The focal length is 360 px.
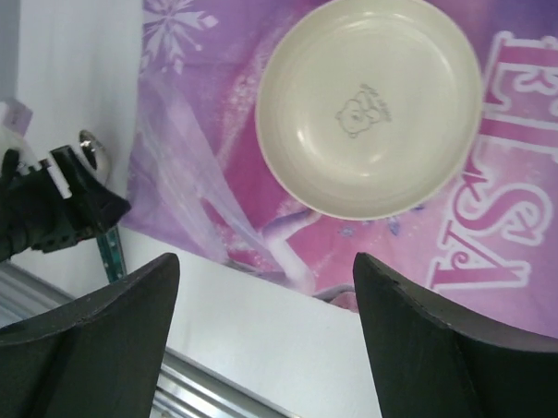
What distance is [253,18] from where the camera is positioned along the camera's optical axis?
373 mm

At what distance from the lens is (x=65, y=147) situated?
1.192ft

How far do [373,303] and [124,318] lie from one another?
78 millimetres

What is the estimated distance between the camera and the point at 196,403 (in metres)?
0.488

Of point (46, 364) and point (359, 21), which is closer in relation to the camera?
point (46, 364)

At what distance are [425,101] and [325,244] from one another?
0.543ft

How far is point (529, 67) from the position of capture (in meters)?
0.289

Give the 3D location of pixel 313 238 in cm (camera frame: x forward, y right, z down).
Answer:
(38.0, 3.6, 3.1)

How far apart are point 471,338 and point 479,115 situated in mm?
273

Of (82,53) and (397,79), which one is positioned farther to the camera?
(82,53)

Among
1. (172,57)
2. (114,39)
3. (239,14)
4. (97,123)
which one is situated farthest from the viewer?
(97,123)

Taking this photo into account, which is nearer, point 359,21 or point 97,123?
point 359,21

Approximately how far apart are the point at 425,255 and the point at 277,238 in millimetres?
150

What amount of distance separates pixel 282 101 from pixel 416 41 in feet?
0.434

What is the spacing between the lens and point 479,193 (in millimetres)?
318

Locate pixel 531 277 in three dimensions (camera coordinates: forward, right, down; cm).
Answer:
(31.3, 21.9, 5.9)

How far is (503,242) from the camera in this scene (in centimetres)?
31.8

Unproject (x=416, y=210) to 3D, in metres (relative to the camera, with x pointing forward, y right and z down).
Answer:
(0.341, 0.129, 0.002)

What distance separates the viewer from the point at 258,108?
1.180ft

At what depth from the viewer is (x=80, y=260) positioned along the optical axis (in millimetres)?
537

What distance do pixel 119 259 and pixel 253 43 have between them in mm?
334

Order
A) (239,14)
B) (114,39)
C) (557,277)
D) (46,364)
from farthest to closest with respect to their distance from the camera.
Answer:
1. (114,39)
2. (239,14)
3. (557,277)
4. (46,364)

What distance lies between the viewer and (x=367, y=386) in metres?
0.390
